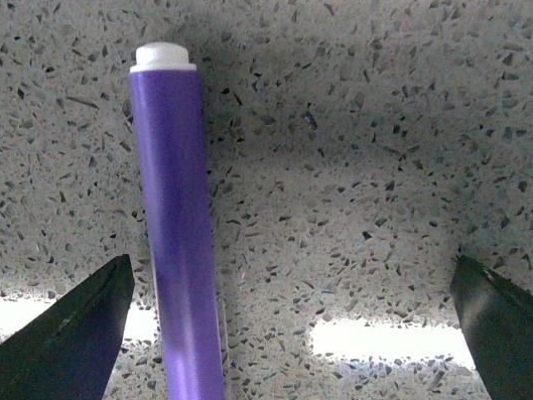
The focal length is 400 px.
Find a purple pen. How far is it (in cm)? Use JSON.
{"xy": [164, 80], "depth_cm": 8.6}
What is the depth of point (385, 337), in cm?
10.8
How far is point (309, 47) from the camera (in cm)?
9.2
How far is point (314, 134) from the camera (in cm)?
9.7
